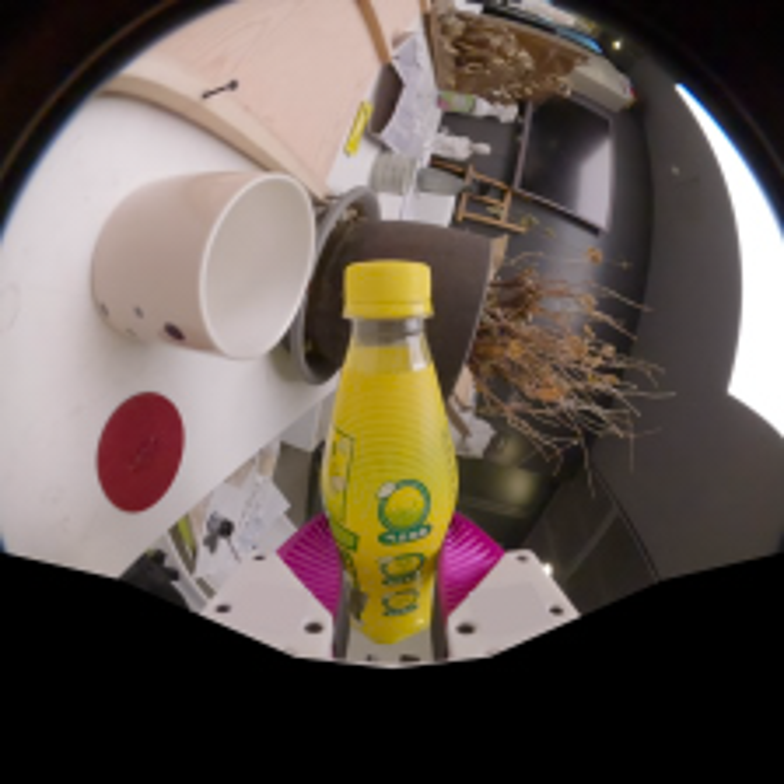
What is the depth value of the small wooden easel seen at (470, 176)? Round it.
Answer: 76 in
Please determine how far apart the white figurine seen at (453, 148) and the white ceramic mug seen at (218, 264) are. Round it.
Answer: 95 in
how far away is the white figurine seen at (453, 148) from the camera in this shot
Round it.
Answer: 68 in
